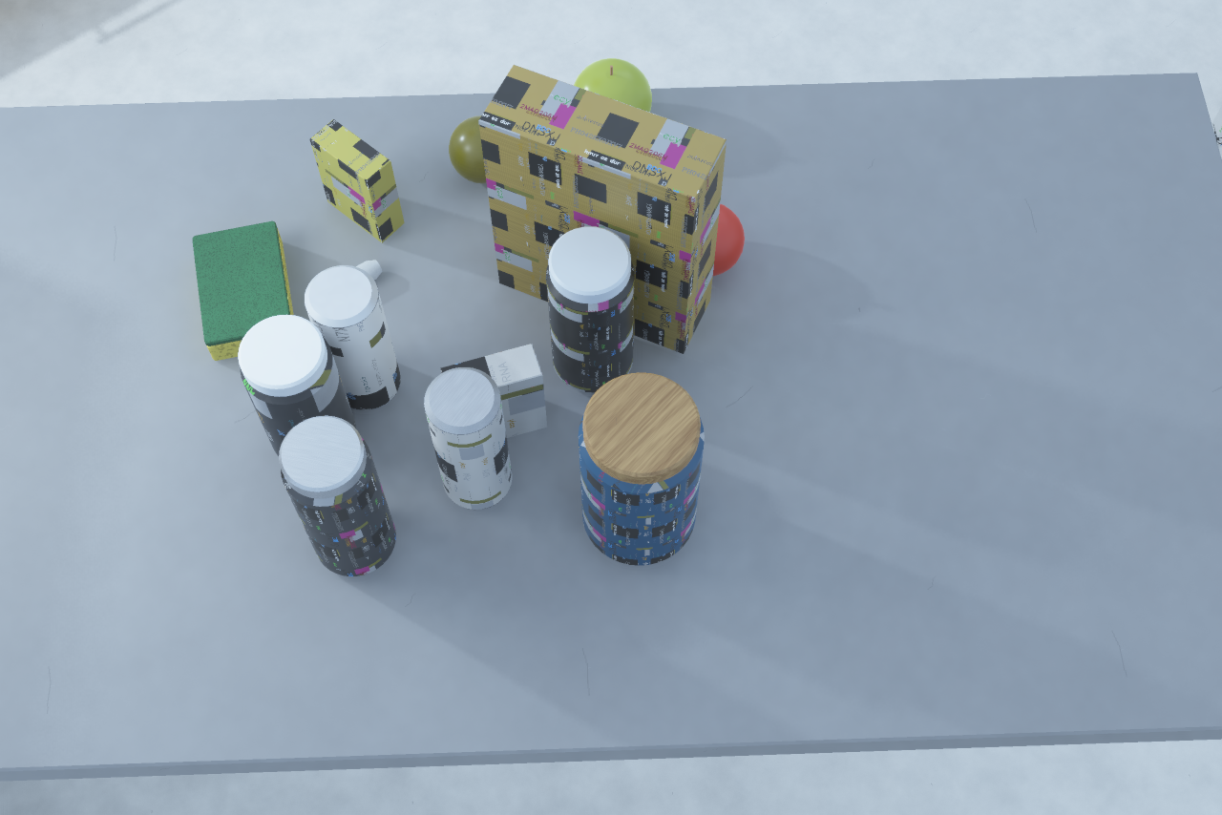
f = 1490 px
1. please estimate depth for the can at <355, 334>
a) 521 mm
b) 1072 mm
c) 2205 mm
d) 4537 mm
b)
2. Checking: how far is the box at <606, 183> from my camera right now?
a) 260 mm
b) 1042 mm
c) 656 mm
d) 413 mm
b)
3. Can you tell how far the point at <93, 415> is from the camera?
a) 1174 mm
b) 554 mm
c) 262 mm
a)
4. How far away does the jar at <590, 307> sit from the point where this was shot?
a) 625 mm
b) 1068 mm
b)
